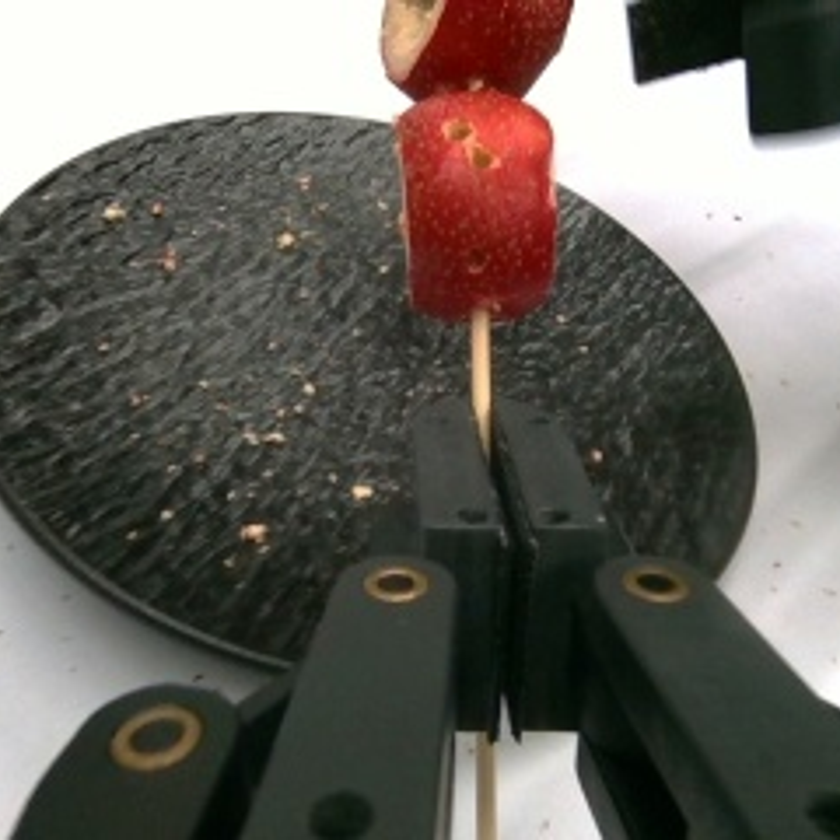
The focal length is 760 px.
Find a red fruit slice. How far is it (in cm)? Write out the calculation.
Location: (470, 131)
Opposite edges: (471, 91), (485, 304)
Size in pixels = sqrt((485 - 471)^2 + (304 - 91)^2) = 213 px
Physical size ≈ 2.6 cm
Distance = focal length * physical size / size in pixels = 760 * 2.6 / 213 = 9.3 cm
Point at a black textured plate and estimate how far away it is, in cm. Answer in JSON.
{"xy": [197, 362], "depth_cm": 19.4}
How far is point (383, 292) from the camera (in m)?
0.23
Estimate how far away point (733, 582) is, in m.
0.20
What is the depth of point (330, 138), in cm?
26.5
